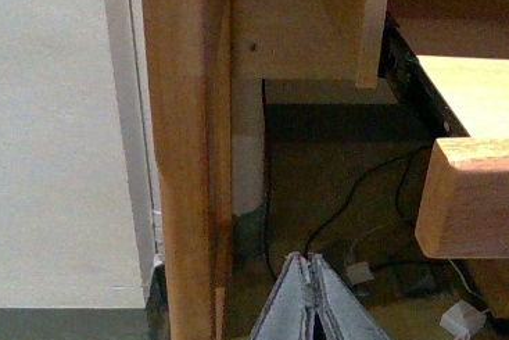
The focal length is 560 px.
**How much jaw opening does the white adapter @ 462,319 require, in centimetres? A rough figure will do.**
Roughly 6 cm.

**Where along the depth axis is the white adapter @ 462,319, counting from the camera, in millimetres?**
981 mm.

